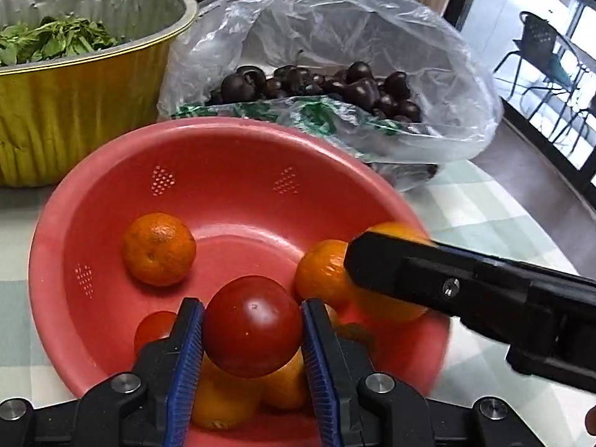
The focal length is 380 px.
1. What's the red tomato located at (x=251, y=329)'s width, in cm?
3.1 centimetres.
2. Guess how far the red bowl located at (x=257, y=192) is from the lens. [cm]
24.5 centimetres.
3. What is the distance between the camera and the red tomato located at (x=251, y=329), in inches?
4.2 inches.
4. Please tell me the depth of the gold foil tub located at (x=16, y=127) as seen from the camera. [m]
0.191 metres.
